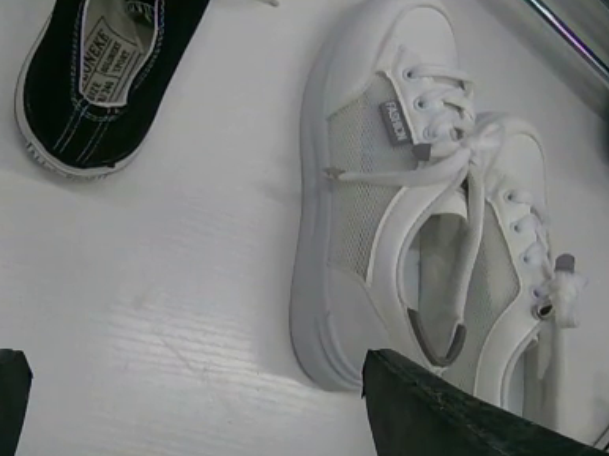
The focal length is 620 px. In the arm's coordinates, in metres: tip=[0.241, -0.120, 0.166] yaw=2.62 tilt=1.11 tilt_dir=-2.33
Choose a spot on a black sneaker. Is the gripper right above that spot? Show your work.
Black sneaker: at (112, 49)
Spot straight below the gripper: (64, 379)
Gap right in the picture ≈ 0.013 m
Gap up in the picture ≈ 0.161 m
Picture right, in the arm's axes = (cos(yaw), sin(yaw)) = (cos(2.62), sin(2.62)) = (-0.867, 0.498)
Picture up, in the arm's axes = (-sin(yaw), cos(yaw)) = (-0.498, -0.867)
Move = gap right * picture right + gap up * picture up = 0.013 * (-0.867, 0.498) + 0.161 * (-0.498, -0.867) = (-0.091, -0.133) m
Goal = tip + move = (0.241, -0.120) + (-0.091, -0.133) = (0.150, -0.253) m
Length of the move = sqrt((-0.091)^2 + (-0.133)^2) = 0.161 m
Lined up (within 0.02 m)? 0.161 >= 0.02, so no
